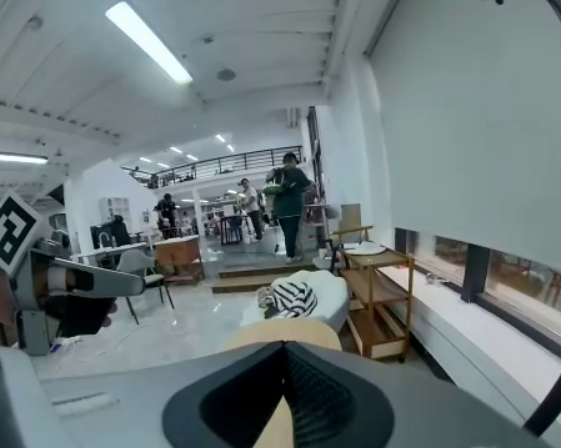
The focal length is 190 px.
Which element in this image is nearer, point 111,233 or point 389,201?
point 389,201

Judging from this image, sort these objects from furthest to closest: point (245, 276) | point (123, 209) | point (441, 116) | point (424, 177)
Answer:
point (123, 209) > point (245, 276) > point (424, 177) > point (441, 116)

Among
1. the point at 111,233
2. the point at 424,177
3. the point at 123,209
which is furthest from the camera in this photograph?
the point at 123,209

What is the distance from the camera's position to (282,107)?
2.58 meters

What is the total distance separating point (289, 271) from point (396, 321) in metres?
1.57

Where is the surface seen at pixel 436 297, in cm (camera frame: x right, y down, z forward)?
(93.5, 41.8, 87.0)

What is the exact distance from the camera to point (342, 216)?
2438mm

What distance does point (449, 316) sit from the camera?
0.68 meters

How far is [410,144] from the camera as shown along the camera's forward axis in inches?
46.09

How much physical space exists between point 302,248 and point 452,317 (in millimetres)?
2453

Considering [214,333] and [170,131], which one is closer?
[214,333]

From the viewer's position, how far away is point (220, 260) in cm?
311.8

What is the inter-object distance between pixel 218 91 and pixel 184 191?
2.38m

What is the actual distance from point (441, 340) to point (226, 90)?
333.8 cm

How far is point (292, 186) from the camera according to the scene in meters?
2.50

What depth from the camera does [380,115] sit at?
59.44 inches

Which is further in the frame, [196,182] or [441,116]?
[196,182]

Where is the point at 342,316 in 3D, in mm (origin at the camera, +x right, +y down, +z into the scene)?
(375, 550, 1012)

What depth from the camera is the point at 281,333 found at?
28.59 inches

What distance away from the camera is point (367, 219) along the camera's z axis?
5.621ft

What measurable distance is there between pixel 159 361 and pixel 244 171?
3.63 metres

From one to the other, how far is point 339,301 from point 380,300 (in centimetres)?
27.2

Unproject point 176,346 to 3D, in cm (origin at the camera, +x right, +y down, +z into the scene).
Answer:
(-86.2, 97.4, 124.2)
